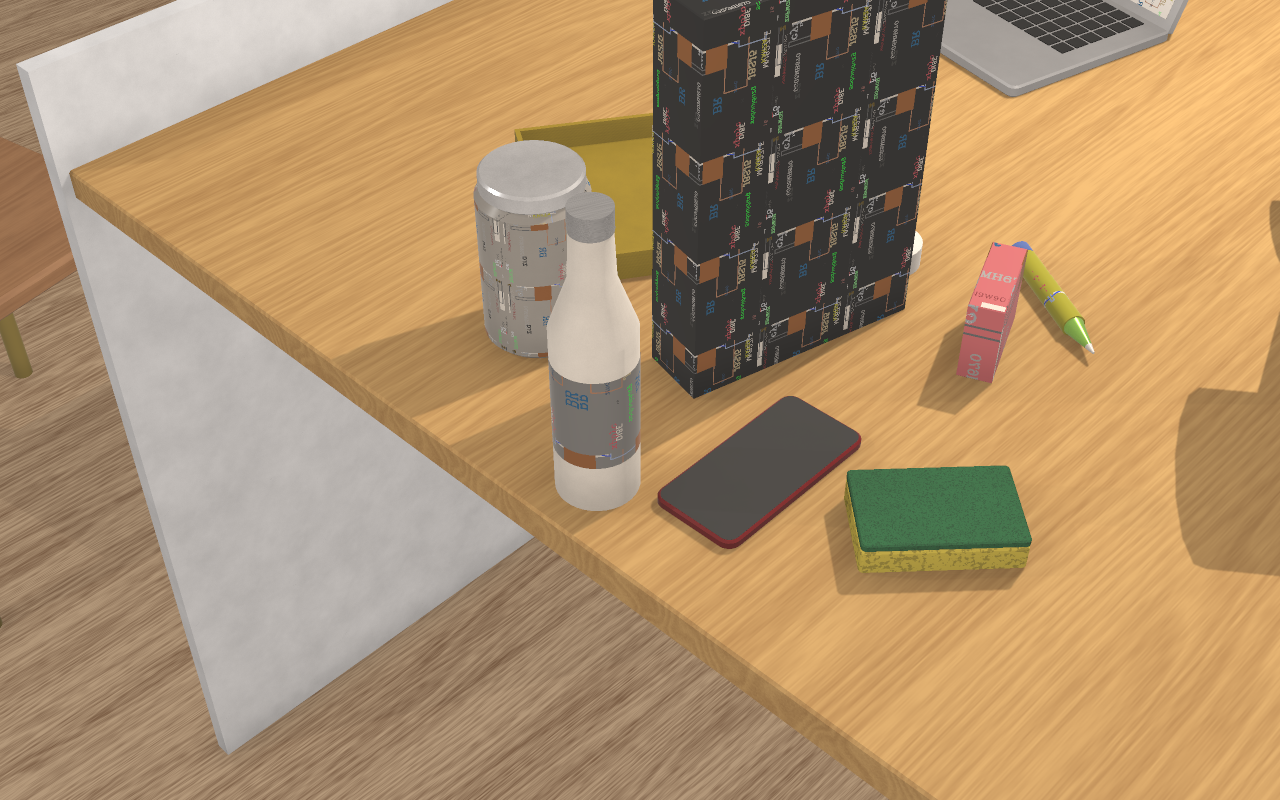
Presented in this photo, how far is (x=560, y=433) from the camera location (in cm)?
104.0

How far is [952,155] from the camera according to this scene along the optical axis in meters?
1.409

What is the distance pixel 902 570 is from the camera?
1027 millimetres

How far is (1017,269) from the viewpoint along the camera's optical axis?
1.167 m

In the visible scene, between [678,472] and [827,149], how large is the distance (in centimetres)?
24.7

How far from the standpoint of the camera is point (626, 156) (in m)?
1.403

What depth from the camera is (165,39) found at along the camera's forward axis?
1402mm

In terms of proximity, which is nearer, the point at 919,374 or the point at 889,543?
the point at 889,543

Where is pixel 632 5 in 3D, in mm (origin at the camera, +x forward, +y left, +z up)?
(1625, 8, 409)

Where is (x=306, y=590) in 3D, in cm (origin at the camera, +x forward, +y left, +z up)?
(191.3, 40.8, -23.3)

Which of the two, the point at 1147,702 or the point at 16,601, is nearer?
the point at 1147,702

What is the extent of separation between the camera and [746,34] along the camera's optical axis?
3.220 ft

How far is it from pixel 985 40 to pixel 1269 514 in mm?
647

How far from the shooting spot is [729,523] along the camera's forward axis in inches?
41.45

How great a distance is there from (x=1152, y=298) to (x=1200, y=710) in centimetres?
41.2

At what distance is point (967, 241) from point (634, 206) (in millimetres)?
283
